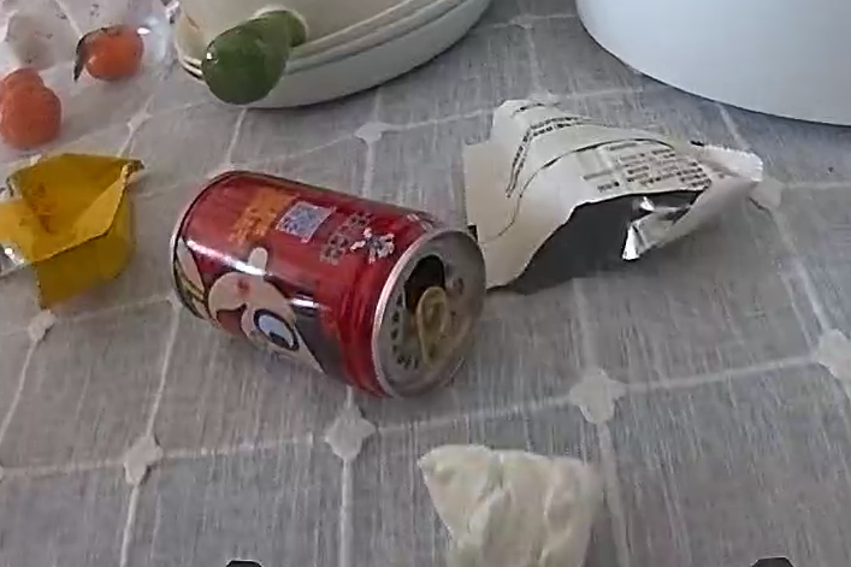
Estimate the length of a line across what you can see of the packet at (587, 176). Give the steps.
Actual size: about 8.2 cm
Edge pixels: (466, 212), (700, 144)
Size in the image = sqrt((700 - 466)^2 + (212 - 144)^2) = 244 px
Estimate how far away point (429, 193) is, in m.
0.264
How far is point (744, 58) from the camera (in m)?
0.233
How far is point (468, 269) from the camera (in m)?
0.205
